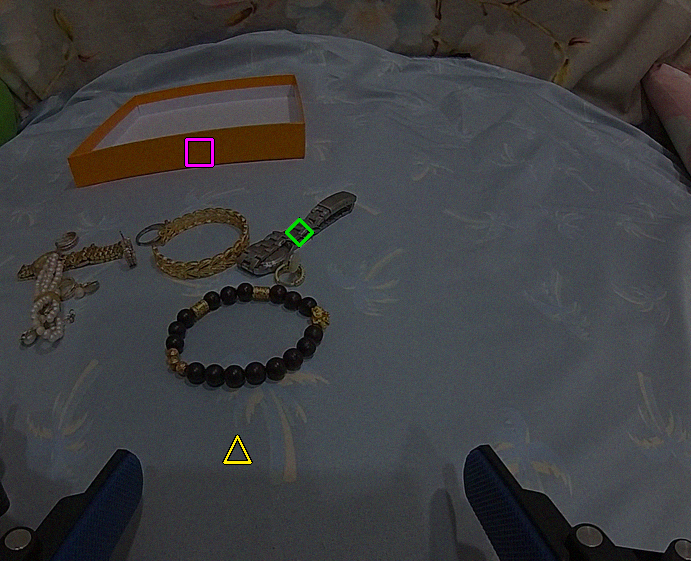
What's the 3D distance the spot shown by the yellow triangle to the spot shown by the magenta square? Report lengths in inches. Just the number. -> 9.9
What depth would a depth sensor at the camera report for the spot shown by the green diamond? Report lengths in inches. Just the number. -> 8.9
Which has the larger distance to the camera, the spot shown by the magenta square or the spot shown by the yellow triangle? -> spot shown by the magenta square
